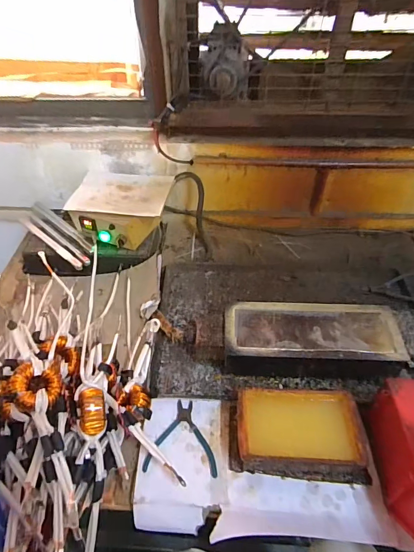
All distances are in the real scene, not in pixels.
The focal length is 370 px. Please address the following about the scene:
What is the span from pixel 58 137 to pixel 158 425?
2.753 ft

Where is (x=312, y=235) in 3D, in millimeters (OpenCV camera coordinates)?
(319, -109, 1150)

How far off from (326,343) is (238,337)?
16.9 cm

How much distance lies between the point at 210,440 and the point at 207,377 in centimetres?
13.1

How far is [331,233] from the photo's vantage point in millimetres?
1160

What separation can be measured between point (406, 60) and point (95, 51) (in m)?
0.754

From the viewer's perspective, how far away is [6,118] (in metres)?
1.114

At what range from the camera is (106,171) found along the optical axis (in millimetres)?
1100

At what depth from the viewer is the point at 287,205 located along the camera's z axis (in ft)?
3.770

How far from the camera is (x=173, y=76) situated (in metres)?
0.946

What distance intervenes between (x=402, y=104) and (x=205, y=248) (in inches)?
24.23

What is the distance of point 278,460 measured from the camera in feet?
1.861

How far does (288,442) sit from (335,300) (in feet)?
1.457

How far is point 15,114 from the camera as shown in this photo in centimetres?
110.7

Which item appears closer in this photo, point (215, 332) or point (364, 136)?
point (215, 332)

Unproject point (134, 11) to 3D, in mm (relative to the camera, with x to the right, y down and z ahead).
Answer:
(-176, -616, 946)

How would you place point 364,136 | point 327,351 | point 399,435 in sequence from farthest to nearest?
point 364,136
point 327,351
point 399,435

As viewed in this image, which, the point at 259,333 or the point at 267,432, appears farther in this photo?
the point at 259,333

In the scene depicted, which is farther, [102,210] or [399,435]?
[102,210]

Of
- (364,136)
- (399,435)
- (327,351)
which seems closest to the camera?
(399,435)

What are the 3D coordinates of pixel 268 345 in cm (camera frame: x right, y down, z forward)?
(11.7, 14.1, 70.5)

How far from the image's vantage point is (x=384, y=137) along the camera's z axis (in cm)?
105.3

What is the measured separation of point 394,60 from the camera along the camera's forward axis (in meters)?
0.927
